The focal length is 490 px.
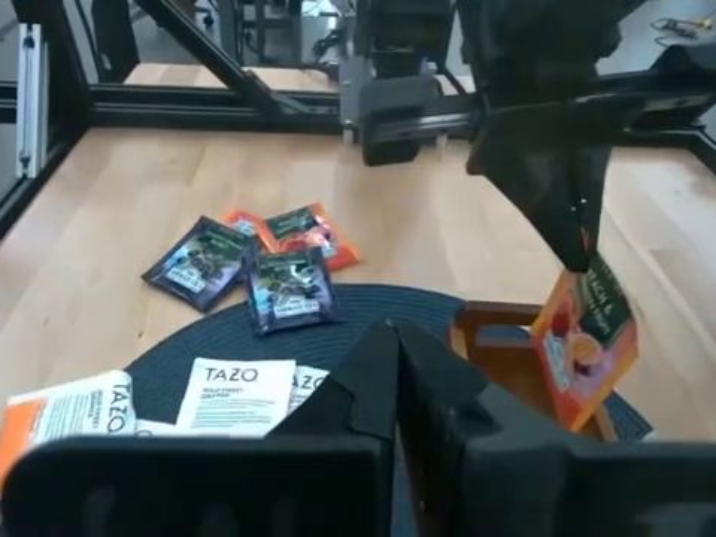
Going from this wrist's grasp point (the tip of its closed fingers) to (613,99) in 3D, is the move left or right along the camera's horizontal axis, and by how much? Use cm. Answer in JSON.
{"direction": "right", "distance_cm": 10.8}

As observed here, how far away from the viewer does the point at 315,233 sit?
0.419 m

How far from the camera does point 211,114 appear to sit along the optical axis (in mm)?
546

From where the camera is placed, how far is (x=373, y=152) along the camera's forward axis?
9.91 inches

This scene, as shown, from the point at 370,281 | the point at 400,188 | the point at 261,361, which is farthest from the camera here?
the point at 400,188

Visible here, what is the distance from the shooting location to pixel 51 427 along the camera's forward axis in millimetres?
273

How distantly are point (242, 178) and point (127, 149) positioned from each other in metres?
0.140

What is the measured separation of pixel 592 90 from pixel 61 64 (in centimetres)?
50.6

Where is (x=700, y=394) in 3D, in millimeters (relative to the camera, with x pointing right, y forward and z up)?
(232, 330, -85)

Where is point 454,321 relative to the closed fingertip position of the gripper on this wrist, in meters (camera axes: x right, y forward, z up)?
(0.048, 0.182, -0.013)

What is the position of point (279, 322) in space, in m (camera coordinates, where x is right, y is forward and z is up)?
(-0.056, 0.345, -0.039)

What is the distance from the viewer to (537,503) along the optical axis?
4.4 cm

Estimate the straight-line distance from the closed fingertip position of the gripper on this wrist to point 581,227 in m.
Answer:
0.154

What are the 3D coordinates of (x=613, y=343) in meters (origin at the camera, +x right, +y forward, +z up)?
(0.106, 0.202, -0.031)

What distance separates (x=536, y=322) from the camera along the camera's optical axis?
268mm

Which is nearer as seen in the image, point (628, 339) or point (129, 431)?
point (628, 339)

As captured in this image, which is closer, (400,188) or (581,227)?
(581,227)

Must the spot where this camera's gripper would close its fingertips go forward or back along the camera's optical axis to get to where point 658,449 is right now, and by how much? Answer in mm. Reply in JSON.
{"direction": "back", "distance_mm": 72}

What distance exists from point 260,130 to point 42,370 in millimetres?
348

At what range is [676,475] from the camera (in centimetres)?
3.5

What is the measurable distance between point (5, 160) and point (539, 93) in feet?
1.722

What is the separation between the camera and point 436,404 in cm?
7.2

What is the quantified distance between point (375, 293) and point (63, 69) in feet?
1.330

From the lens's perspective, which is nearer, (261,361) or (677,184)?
(261,361)

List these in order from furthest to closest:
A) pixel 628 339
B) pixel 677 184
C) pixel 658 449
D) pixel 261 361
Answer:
pixel 677 184 > pixel 261 361 > pixel 628 339 > pixel 658 449

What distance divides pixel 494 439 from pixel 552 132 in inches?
7.90

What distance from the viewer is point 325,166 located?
515mm
